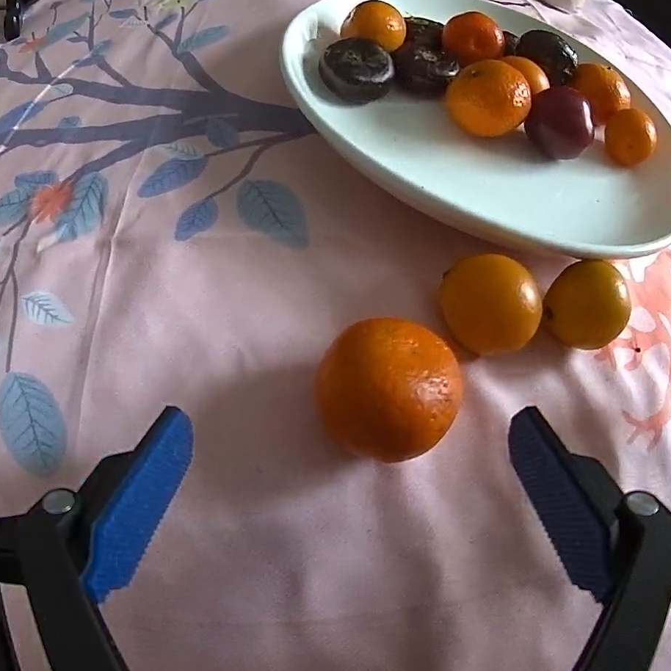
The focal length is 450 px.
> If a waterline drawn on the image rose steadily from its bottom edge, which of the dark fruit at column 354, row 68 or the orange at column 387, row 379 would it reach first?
the orange
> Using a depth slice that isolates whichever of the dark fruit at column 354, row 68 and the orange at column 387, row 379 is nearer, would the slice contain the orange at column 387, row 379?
yes
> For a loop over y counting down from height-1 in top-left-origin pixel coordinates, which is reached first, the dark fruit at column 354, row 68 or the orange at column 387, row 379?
the orange
